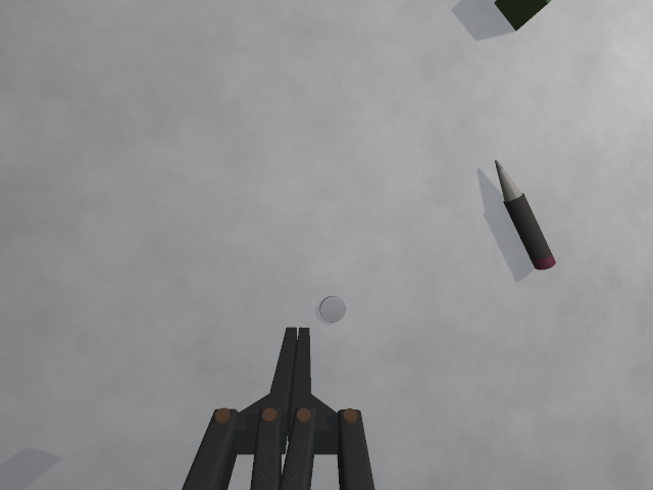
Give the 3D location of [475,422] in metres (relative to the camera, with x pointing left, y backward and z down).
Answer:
(-0.123, -0.247, 0.146)

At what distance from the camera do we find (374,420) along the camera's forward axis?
22.9 cm

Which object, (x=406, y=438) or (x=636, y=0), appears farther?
(x=636, y=0)

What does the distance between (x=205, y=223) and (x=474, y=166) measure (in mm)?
218

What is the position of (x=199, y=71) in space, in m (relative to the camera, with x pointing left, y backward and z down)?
(0.088, -0.208, -0.120)

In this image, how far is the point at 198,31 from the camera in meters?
0.208

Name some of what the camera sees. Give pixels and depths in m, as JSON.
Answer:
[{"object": "coin", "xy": [333, 308], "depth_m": 0.222}, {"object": "marker", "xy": [524, 223], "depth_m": 0.244}]

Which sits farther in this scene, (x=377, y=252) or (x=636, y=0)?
(x=636, y=0)

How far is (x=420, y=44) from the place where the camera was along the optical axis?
243 millimetres

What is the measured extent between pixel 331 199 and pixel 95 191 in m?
0.156

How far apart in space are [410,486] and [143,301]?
0.797ft

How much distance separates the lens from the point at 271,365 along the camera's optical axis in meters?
0.214

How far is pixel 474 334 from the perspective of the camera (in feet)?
0.814

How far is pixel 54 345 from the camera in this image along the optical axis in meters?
0.188

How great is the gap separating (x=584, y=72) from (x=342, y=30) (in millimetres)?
230

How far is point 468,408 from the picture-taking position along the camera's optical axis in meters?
0.246

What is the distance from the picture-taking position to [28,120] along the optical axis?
18.7 cm
